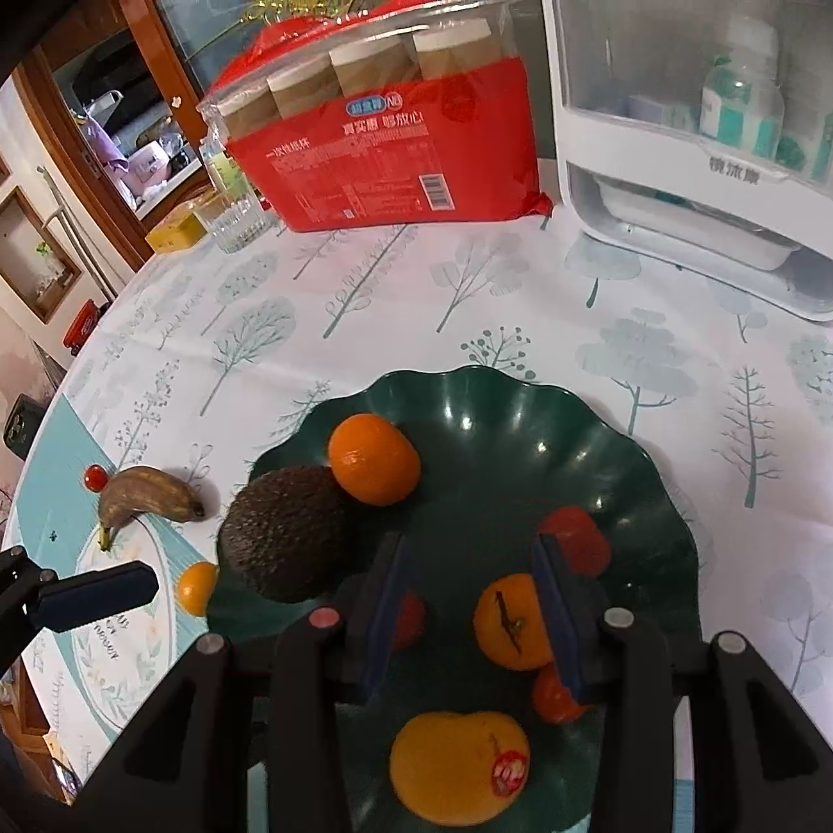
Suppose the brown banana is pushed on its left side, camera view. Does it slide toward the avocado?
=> yes
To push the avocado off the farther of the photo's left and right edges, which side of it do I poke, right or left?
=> left
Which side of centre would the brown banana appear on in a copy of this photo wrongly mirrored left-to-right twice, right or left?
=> left
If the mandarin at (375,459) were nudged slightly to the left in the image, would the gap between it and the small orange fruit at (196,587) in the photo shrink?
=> yes
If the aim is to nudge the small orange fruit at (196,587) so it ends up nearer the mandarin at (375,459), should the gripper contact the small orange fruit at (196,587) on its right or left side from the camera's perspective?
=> left
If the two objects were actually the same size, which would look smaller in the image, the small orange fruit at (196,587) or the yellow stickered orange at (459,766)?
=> the small orange fruit
